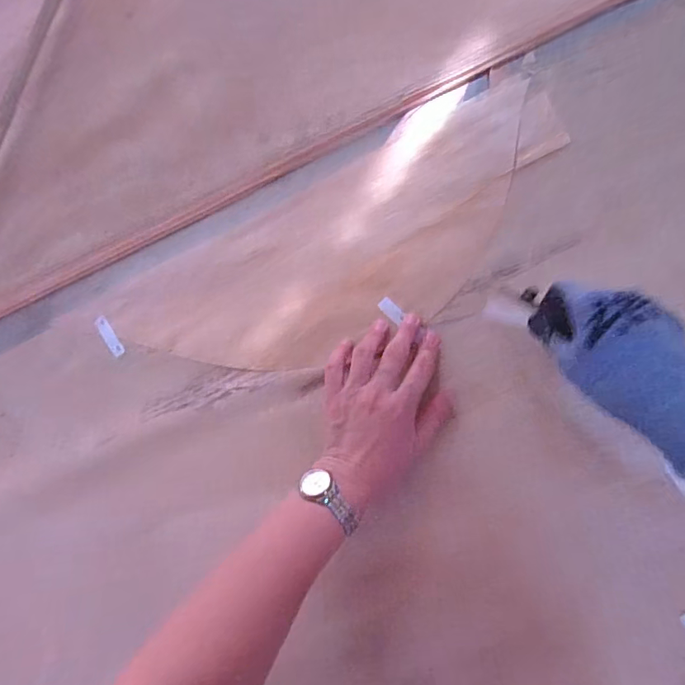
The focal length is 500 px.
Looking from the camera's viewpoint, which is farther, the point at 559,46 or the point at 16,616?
the point at 16,616

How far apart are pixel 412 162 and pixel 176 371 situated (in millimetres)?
308

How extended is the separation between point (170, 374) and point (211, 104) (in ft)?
0.911

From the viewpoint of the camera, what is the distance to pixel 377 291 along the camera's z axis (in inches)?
19.05

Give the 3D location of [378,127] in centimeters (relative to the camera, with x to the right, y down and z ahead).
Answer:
(3.5, -21.0, 49.4)

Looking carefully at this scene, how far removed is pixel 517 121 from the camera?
1.544 ft

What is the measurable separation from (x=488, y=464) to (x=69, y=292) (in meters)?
0.455

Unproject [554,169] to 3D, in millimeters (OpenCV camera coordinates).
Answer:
(195, -159, 466)

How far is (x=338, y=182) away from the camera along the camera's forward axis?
0.495 meters

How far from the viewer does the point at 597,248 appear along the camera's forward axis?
0.454 m

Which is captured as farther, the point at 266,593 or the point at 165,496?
the point at 165,496

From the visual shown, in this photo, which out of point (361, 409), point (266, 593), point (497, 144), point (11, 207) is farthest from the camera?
point (11, 207)

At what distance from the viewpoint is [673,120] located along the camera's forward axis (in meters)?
0.447

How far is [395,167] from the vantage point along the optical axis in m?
0.485

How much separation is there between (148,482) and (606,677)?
0.463 meters

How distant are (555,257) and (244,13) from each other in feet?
1.301

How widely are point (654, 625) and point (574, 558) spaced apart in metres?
0.085

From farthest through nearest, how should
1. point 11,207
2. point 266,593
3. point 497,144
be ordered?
point 11,207, point 497,144, point 266,593

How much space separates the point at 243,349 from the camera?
49.2cm

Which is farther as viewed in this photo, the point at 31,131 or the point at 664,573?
the point at 31,131

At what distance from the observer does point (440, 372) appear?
46.3cm

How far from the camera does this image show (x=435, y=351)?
462 mm

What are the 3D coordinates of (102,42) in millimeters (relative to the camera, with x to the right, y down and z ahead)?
(-250, -313, 530)
